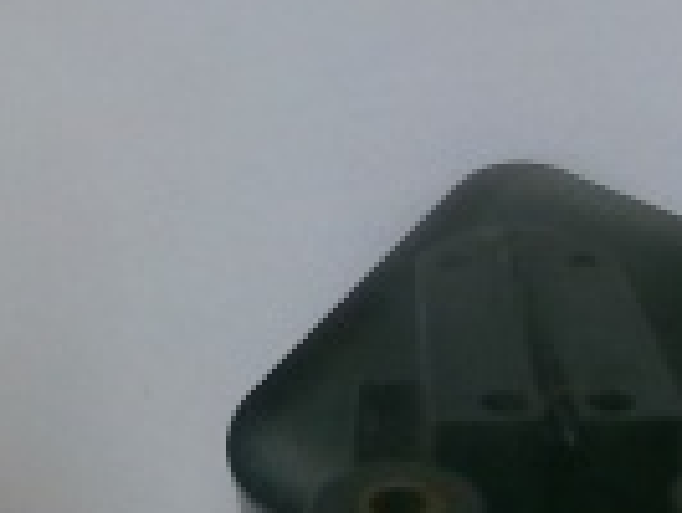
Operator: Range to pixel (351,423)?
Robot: 94 millimeters
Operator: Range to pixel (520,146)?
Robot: 230 millimeters
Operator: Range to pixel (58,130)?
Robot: 248 millimeters
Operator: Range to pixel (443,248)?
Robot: 106 millimeters
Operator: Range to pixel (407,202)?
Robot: 221 millimeters
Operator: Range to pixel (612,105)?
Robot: 237 millimeters
